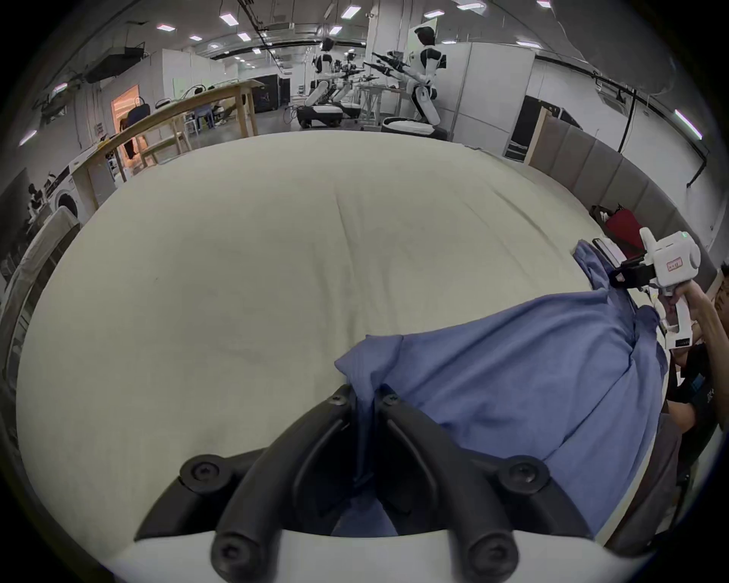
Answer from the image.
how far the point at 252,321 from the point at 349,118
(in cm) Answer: approx. 469.0 cm
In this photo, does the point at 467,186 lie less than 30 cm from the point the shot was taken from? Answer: no
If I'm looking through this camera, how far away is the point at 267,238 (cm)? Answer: approx. 20.7 cm
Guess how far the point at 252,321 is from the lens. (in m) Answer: approx. 0.147 m
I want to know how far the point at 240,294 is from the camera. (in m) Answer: approx. 0.160 m
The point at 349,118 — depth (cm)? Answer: approx. 333.9 cm
